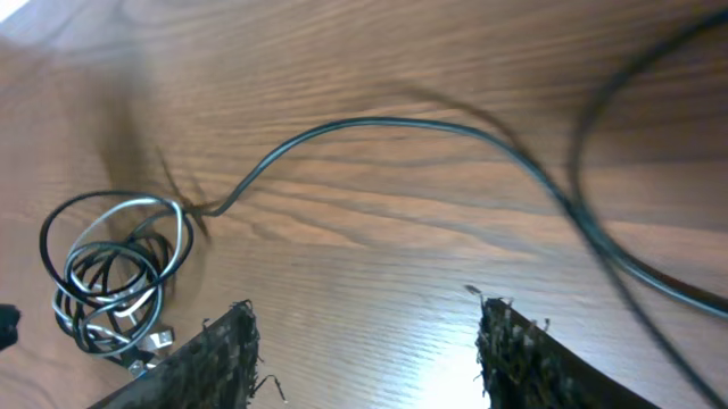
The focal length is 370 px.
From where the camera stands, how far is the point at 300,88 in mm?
271

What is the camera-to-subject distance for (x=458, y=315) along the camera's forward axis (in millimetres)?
205

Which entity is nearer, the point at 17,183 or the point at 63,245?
the point at 63,245

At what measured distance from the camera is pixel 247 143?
11.78 inches

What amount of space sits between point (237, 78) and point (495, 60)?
0.210m

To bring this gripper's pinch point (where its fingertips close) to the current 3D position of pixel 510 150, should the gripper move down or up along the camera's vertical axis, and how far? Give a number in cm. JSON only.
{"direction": "up", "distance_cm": 6.2}

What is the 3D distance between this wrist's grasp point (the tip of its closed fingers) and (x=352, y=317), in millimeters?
153

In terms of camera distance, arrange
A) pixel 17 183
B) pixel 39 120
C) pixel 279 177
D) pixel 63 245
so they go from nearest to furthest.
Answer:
pixel 279 177, pixel 63 245, pixel 39 120, pixel 17 183

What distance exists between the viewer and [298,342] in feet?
0.872

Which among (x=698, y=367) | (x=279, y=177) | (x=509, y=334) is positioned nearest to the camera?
(x=509, y=334)

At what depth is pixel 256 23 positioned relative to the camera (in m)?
0.298

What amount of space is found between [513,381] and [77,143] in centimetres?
56.8

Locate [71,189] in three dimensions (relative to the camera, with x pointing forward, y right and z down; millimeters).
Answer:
(476, -377, -18)

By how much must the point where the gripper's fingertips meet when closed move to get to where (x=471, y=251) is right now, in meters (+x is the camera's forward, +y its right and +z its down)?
(0.107, 0.061, -0.008)

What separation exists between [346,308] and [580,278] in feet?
0.453

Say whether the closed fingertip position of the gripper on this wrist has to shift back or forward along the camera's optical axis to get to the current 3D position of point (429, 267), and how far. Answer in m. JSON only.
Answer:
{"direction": "forward", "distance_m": 0.120}

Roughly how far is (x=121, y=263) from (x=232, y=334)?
38.8cm

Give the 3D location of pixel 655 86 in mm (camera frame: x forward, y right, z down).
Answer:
(161, 130, -51)

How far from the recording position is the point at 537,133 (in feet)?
0.610

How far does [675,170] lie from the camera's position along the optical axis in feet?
0.515

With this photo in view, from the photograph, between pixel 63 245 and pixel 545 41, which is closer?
pixel 545 41

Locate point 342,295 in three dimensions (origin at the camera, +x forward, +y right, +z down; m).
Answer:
(0.246, -0.012, 0.062)

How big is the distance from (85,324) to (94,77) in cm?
30.4

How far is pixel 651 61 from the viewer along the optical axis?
0.532ft

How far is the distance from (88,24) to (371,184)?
18.46 inches

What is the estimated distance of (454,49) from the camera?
0.210m

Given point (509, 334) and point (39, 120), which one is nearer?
point (509, 334)
